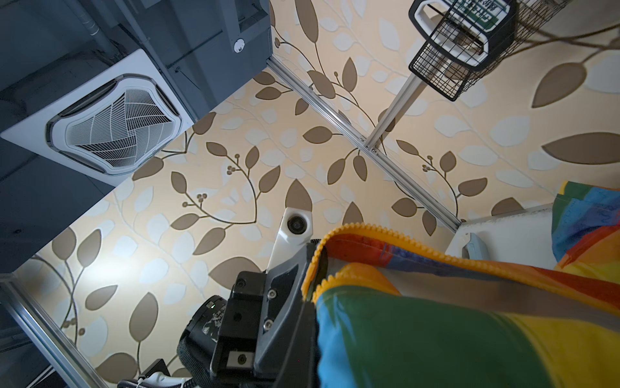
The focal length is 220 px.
> how far away is the point at <452, 152> from the point at <126, 234>
Give it in inches. Roughly is fine.
39 in
> how far away is the point at <428, 136> from the point at <120, 114>
Give it in inches. Roughly is fine.
86 in
> how far away is the point at <541, 220> from the point at <455, 139>
Give it in inches. Roughly is fine.
10 in
> Is the camera more than 170 in away from the point at <116, 160>? (Y/N)
N
> Where along the depth axis is the point at <120, 114>, counting from the camera (inches)? Roughly is fine.
67 in
> Report the depth value at the point at <126, 234>. Give it in inches. Roughly is fine.
26 in
> What's the distance from my viewpoint to the point at <452, 152> (inches)? Roughly is fine.
24 in
